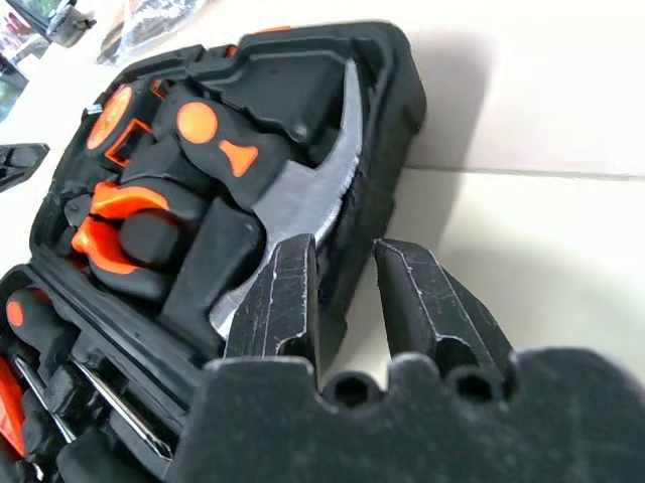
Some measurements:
### What distance is pixel x=461, y=463 from the camera at? [cm] Round it.
5 cm

### Compute the depth of pixel x=186, y=289 in camera coordinates. [cm] Round it.
16 cm

### Compute the depth of pixel x=413, y=360 in camera coordinates. [cm] Round it.
6 cm

